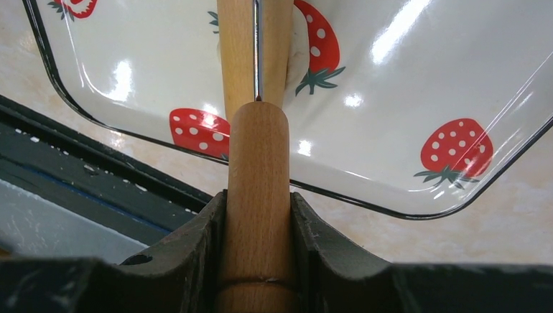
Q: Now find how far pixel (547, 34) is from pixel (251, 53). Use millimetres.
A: Close to 165 millimetres.
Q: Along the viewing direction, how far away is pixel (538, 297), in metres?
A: That's 0.03 metres.
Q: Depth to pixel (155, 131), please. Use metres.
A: The camera is 0.28 metres from pixel (155, 131).
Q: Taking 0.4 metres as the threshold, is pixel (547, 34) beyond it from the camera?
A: No
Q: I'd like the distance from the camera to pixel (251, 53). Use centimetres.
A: Close to 16 centimetres.
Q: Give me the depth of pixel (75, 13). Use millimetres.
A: Its depth is about 220 millimetres.
